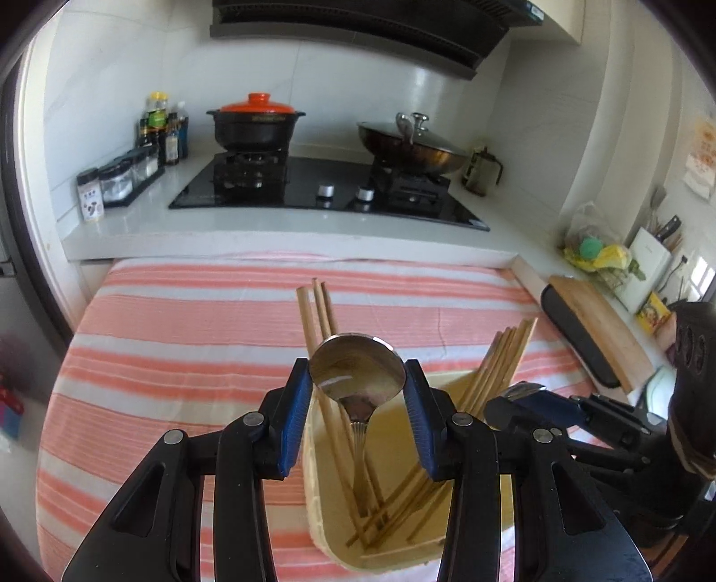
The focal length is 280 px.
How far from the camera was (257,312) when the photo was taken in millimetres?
362

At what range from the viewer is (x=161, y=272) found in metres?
0.38

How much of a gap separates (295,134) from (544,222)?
2.860ft

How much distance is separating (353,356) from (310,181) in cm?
61.0

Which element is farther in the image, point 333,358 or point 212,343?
point 212,343

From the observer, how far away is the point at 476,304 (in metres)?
0.48

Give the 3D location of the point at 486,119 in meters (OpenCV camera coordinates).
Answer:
(0.533, -0.718, 0.864)

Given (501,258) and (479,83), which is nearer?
(501,258)

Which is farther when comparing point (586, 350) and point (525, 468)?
point (586, 350)

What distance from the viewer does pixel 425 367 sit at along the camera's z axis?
1.141 ft

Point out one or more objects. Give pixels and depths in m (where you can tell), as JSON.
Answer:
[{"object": "spoon", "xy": [357, 374], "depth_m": 0.119}, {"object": "wok", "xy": [412, 146], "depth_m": 0.548}, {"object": "cream holder", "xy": [313, 475], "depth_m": 0.129}, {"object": "striped cloth", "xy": [179, 340], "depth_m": 0.296}, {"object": "orange-lidded pot", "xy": [256, 121], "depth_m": 0.490}, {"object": "cutting board", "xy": [600, 323]}]

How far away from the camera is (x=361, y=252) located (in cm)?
49.4

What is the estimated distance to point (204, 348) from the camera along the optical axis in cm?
29.8

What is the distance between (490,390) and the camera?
0.622 ft

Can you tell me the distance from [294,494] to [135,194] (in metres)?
0.67

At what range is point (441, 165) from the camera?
61.3cm

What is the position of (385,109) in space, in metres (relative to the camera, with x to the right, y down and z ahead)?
(0.103, -0.653, 0.807)

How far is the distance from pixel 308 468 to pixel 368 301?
30.9 cm
